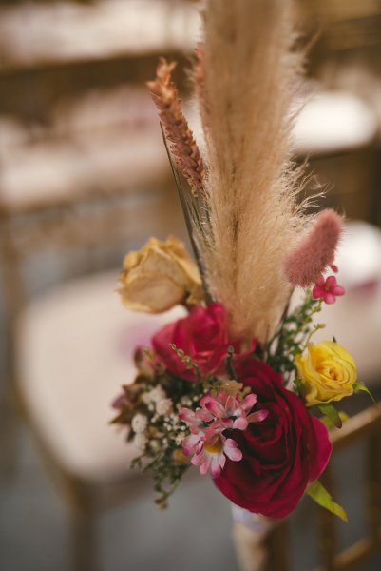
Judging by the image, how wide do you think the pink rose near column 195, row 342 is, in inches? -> ~1.7 inches
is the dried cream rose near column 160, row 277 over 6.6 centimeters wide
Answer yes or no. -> no
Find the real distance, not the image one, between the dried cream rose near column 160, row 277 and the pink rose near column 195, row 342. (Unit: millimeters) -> ~46 millimeters
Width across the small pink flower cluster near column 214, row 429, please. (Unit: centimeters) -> ~4.9 centimeters
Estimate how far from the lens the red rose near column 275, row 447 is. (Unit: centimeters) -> ~50.7 centimeters
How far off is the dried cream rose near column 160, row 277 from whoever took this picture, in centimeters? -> ~55.4 centimeters
